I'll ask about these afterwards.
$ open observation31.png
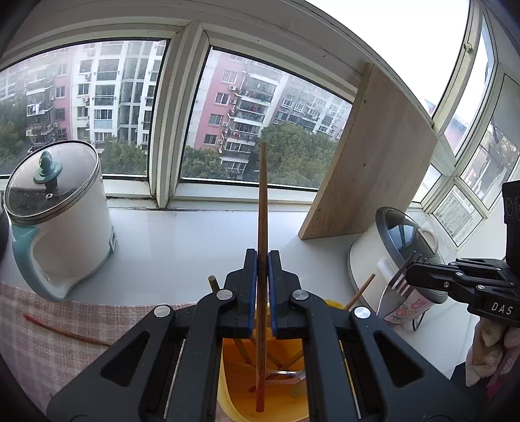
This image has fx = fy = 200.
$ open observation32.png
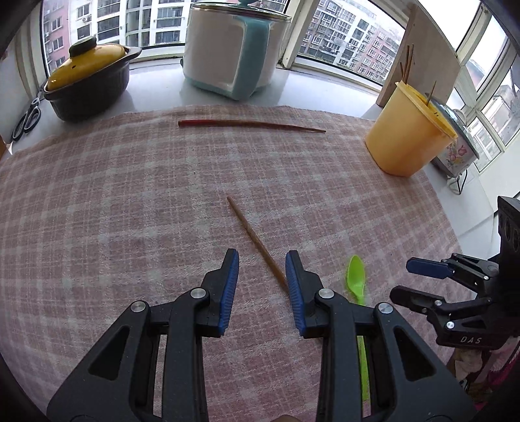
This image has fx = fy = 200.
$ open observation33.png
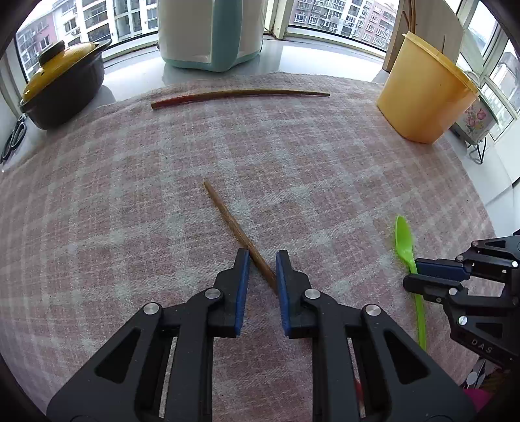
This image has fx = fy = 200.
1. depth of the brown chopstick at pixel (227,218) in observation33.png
~0.137 metres
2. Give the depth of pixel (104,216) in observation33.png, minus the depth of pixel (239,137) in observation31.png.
-0.277 metres
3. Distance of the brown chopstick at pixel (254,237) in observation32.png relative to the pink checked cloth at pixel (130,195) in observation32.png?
~0.130 metres
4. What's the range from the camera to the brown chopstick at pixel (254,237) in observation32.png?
~0.181 metres
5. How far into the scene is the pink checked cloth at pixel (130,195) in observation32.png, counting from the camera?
~0.169 metres
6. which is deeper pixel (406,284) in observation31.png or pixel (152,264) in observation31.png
Pixel (152,264) in observation31.png
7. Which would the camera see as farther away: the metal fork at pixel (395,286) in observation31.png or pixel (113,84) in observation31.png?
Pixel (113,84) in observation31.png
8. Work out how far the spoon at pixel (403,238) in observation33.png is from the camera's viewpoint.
~0.144 metres
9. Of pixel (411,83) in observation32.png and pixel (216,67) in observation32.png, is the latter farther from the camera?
Nope
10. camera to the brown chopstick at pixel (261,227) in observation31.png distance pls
~0.136 metres
